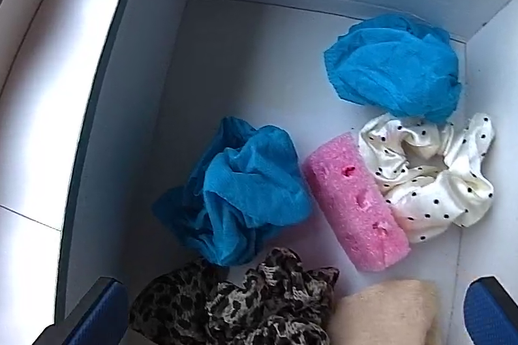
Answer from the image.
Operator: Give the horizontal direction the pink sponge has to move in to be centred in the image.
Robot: left
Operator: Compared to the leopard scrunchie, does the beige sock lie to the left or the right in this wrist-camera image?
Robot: right
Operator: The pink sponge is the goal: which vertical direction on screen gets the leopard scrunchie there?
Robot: up
